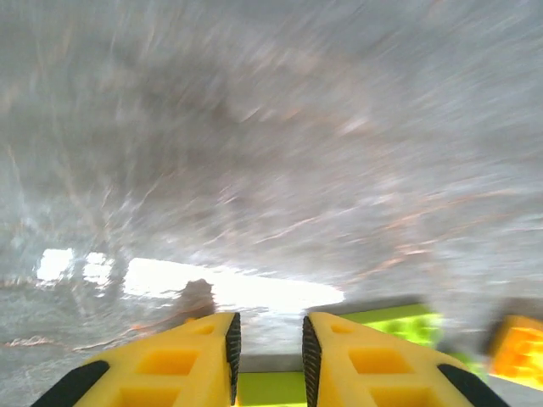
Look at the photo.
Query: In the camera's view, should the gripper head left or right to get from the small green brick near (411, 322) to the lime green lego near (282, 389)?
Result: Left.
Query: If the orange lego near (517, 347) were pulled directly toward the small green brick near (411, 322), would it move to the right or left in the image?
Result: Left.
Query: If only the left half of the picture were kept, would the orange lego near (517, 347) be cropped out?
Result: Yes.
